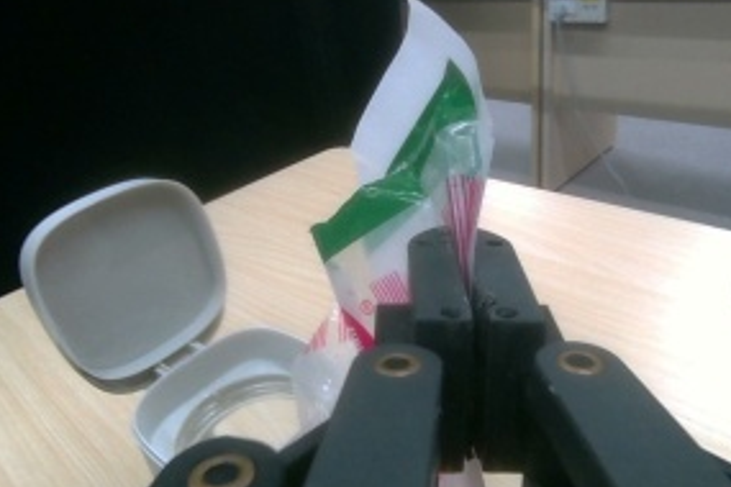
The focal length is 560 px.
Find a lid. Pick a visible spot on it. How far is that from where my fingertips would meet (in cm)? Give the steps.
Where the fingertips would meet: pixel (445, 266), depth ≈ 11.2 cm
Lid: pixel (121, 257), depth ≈ 22.2 cm
Forward = object depth − fingertip depth = 22.2 − 11.2 = 11.0 cm
Right of the fingertips ≈ -12.1 cm
Down from the fingertips ≈ 0.3 cm
Straight-line distance = √(forward² + right² + down²) = √(11.0² + (-12.1)² + 0.3²) = 16.4 cm
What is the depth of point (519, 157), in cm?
221.1
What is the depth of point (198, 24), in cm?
101.4
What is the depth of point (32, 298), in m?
0.20
